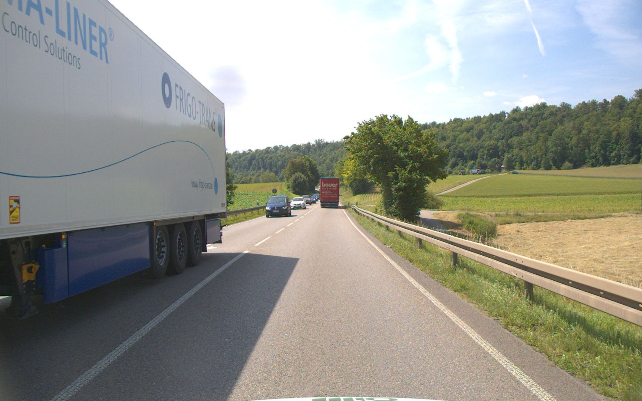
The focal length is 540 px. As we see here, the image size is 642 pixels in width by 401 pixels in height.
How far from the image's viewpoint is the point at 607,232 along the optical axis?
185ft

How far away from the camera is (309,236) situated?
2136 centimetres

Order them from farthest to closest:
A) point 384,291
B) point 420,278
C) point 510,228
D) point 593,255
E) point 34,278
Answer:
point 510,228, point 593,255, point 420,278, point 384,291, point 34,278

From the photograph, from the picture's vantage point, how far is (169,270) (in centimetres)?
1039

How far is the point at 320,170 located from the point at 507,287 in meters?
63.9

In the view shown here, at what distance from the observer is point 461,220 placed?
2565 inches

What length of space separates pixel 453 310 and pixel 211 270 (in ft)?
18.5

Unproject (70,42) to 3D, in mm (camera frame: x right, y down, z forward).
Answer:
(-2892, -1668, 6112)

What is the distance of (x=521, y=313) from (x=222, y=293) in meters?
4.47

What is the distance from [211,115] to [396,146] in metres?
36.7

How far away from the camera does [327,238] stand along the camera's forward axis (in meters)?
20.0

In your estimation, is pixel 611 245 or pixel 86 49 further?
pixel 611 245

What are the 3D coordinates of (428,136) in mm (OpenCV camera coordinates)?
(8676, -4902, 46012)

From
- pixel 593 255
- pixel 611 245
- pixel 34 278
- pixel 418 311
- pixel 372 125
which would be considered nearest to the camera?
pixel 34 278

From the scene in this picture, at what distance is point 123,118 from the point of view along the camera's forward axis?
7659 millimetres

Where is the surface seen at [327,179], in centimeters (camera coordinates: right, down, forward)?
(11, -224, 7186)

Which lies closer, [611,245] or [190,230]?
[190,230]

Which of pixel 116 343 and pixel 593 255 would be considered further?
pixel 593 255

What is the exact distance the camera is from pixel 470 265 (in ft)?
35.8

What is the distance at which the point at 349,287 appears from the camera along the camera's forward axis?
9.27 m

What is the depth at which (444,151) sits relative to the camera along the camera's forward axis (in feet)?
152

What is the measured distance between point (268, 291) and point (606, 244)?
4379 centimetres

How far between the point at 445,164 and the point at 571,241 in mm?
13882
